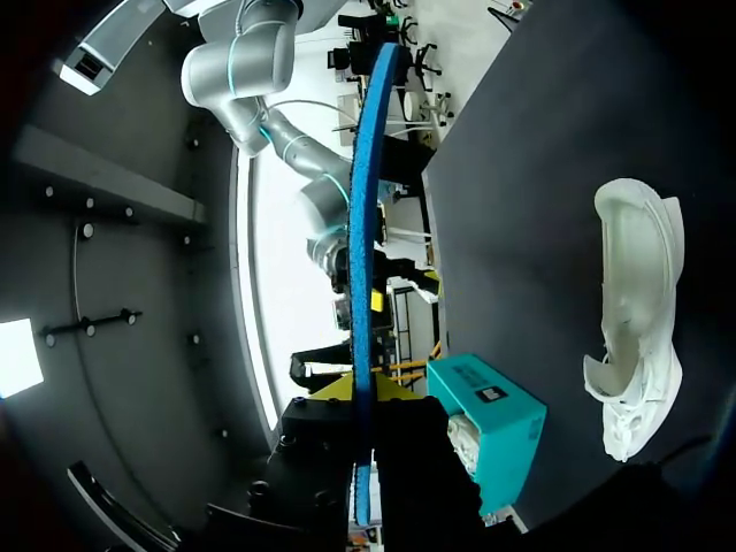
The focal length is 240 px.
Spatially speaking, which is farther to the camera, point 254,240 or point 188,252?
point 254,240

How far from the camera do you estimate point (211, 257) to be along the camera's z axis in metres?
2.754

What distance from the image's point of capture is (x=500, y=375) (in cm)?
46.5

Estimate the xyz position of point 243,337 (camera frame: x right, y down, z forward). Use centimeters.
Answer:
(-152.0, 69.3, 270.8)

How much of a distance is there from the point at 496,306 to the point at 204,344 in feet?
11.302

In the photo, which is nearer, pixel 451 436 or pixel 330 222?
pixel 330 222

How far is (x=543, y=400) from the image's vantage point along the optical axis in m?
0.311

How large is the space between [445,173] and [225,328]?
123.15 inches

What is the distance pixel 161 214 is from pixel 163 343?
139.0 cm

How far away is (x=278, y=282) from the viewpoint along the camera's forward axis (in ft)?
10.312

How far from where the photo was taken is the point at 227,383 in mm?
2790

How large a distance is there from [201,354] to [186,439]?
1233 mm

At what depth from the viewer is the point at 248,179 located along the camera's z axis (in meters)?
3.052

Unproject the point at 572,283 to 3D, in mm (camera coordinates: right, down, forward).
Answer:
(301, 2, 258)

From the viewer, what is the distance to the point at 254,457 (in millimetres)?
2765

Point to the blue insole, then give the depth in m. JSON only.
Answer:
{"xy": [366, 265], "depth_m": 0.077}

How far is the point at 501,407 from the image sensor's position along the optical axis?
0.344m

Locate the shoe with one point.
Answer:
(635, 316)
